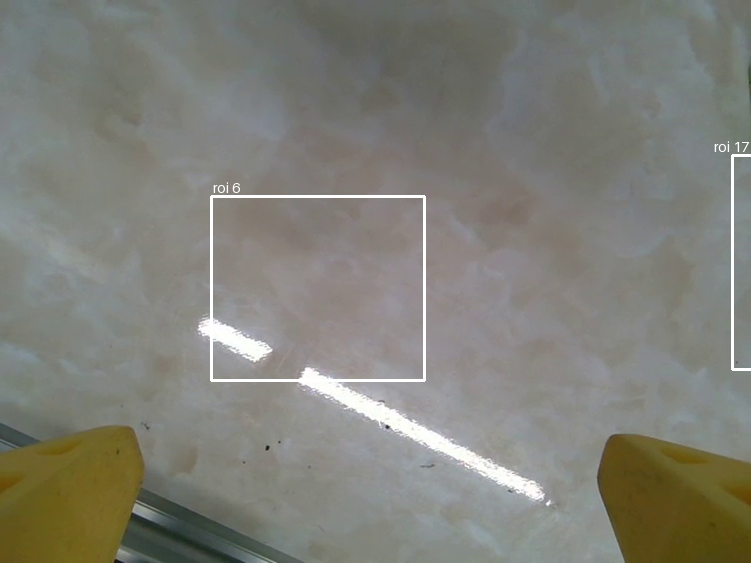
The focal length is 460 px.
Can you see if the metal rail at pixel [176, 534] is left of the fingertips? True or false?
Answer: True
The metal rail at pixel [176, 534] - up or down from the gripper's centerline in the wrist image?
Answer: Down
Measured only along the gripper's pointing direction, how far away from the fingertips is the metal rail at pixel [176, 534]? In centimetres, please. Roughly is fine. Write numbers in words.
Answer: Eight centimetres
